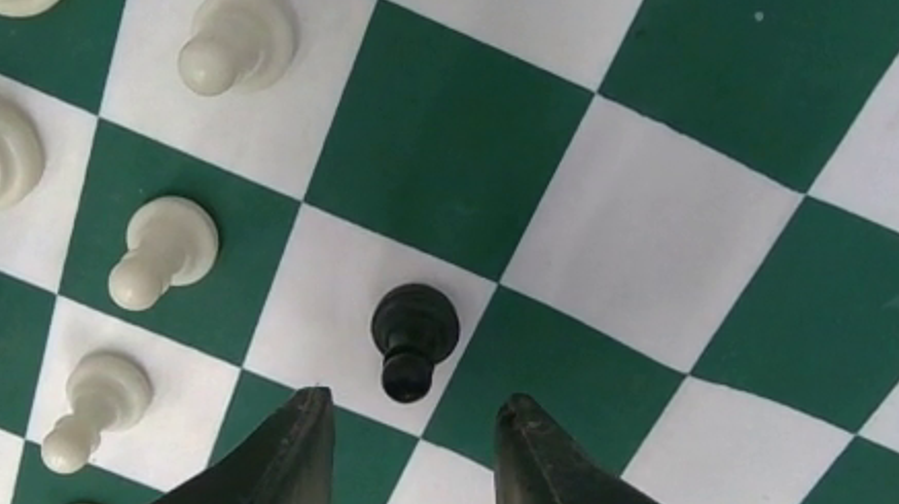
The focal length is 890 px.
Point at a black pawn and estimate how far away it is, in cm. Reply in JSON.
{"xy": [414, 324], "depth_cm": 15.6}
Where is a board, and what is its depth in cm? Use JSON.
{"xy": [790, 87], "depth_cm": 13.7}
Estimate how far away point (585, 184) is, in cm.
14.7
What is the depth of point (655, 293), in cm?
15.5
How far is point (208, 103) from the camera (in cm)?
14.7
